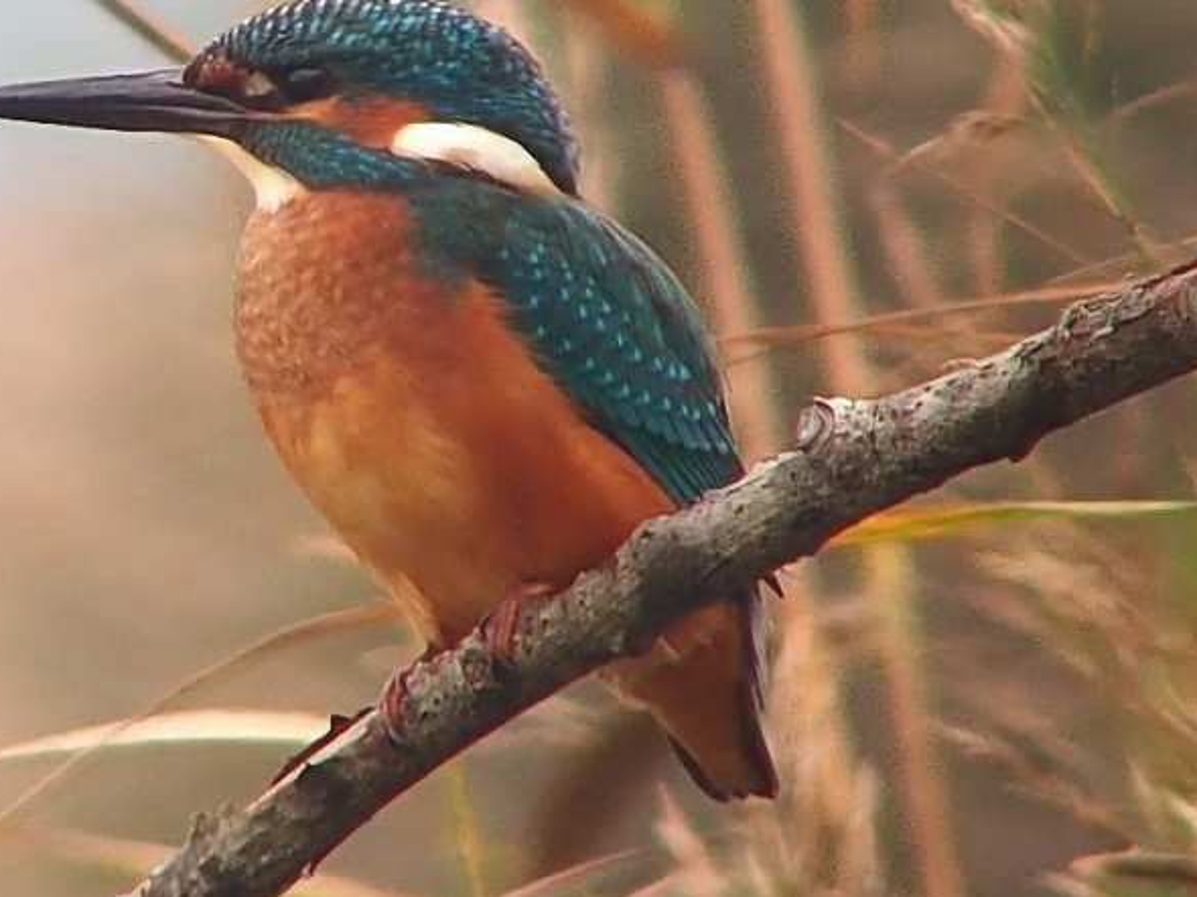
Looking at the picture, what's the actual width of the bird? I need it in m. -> 0.052
